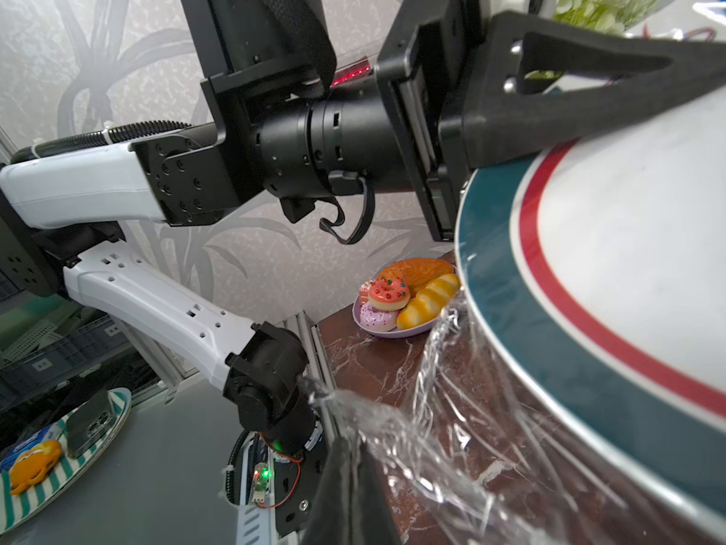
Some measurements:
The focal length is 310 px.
Of the point at (296, 152) and the point at (39, 508), which lies nearer to the camera?
point at (296, 152)
The point at (39, 508) and the point at (287, 159): distance? I need it in millimeters.
642
The point at (505, 283) vs the point at (287, 159): is the first one nearer the camera? Return a boolean.
true
Quick one: depth of the point at (601, 265)? I need it in millimeters.
78
